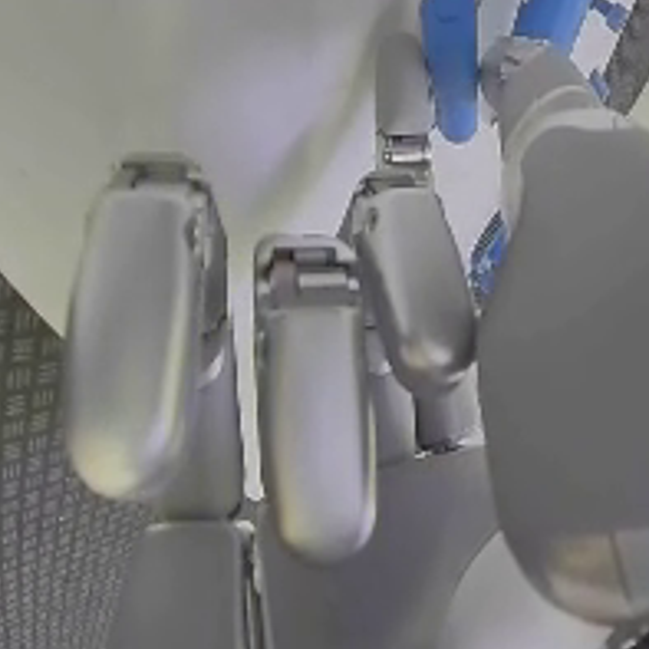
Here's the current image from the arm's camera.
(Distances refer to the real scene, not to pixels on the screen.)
From the spot at (275,199) to the spot at (462,169) it is 13 cm.
The distance of the spot at (97,182) from the spot at (172,87) is about 2 cm.
From the lens, the spot at (472,163) is about 22 cm away.
Looking through the camera, the spot at (205,60) is about 9 cm away.
